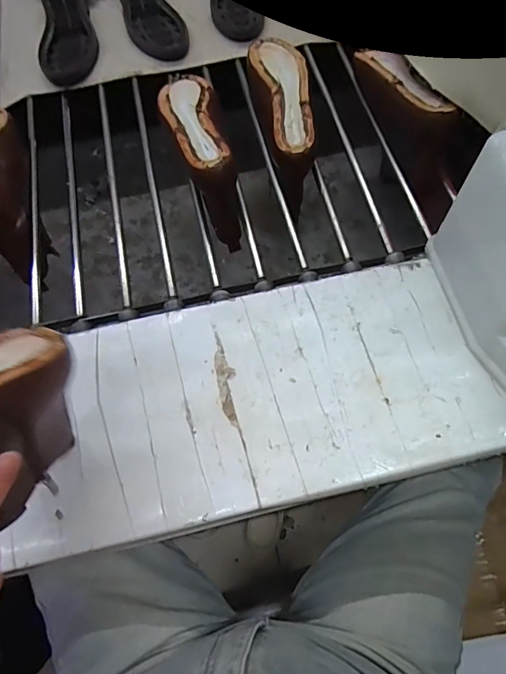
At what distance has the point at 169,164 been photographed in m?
0.855

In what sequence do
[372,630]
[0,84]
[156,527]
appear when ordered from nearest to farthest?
[156,527] → [372,630] → [0,84]

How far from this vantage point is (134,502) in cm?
40.8

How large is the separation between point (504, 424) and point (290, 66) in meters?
0.573

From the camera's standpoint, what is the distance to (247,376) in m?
0.456

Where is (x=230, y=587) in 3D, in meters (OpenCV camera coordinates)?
(-0.056, 0.642, 1.053)

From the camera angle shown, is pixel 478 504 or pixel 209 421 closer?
pixel 209 421

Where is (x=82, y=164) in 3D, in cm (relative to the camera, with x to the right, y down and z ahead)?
(-32.6, -32.9, 84.4)

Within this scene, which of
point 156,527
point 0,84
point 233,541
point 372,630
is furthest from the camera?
point 233,541

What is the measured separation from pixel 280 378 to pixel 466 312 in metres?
0.213

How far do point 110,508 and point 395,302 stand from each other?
0.373 meters

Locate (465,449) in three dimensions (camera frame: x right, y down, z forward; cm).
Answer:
(21.3, 11.3, 41.0)

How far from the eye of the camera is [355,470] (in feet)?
1.347

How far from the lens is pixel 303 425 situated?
0.429 meters

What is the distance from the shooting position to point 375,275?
50.1 cm

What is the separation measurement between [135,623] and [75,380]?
26.2 cm

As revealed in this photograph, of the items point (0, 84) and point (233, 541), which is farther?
point (233, 541)

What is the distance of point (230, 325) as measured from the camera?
48.6cm

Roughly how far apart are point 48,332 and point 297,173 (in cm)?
43.8

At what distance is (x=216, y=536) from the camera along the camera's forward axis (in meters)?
1.092

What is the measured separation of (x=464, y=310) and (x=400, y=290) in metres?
0.074

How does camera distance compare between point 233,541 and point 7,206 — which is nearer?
point 7,206

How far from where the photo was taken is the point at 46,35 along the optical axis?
0.793m
